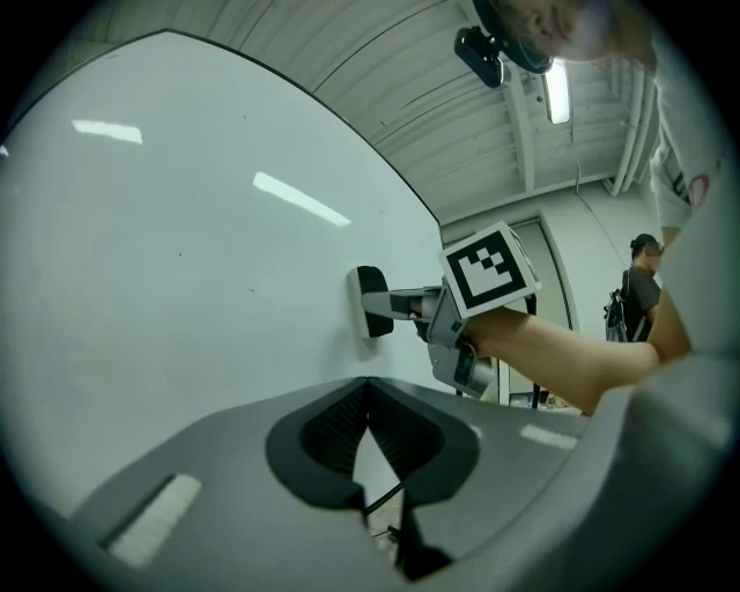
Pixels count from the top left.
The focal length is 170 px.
Q: What's the distance from my viewpoint to the eraser (centimetres)? Return JSON.
A: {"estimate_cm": 26.7}
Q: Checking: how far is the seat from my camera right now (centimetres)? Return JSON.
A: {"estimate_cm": null}
Q: Which of the surface at column 408, row 220 and the surface at column 266, row 343 is the camera farther from? Return JSON.
A: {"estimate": "surface at column 408, row 220"}
